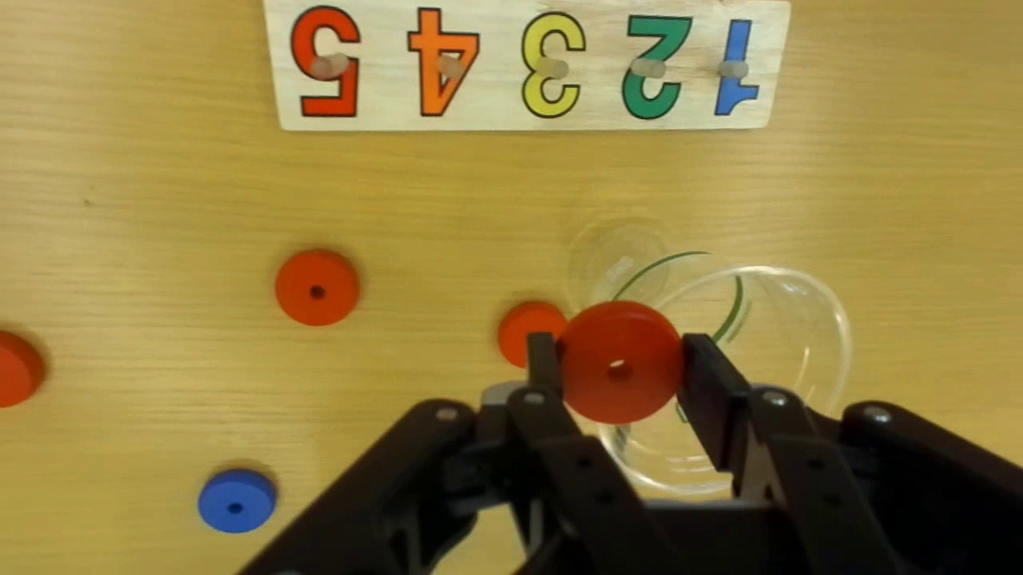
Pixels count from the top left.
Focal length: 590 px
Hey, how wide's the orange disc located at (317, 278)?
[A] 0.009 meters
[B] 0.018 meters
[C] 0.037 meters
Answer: C
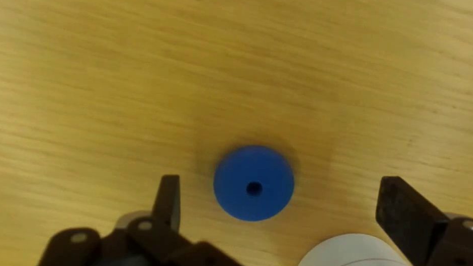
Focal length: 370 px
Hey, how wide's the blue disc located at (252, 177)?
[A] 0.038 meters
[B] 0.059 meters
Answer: A
